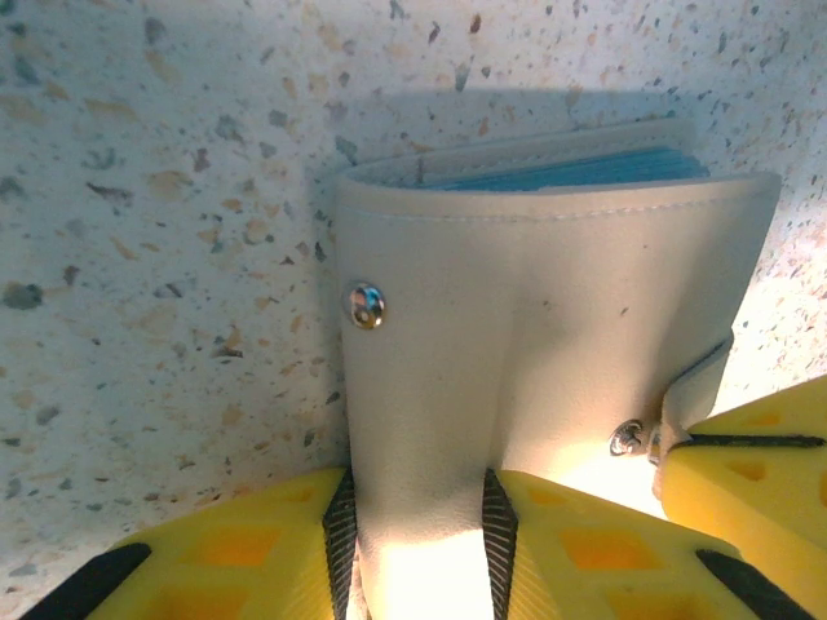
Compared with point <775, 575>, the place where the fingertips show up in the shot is higher.
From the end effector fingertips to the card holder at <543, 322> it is 4cm.
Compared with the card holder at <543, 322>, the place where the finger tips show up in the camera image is lower.
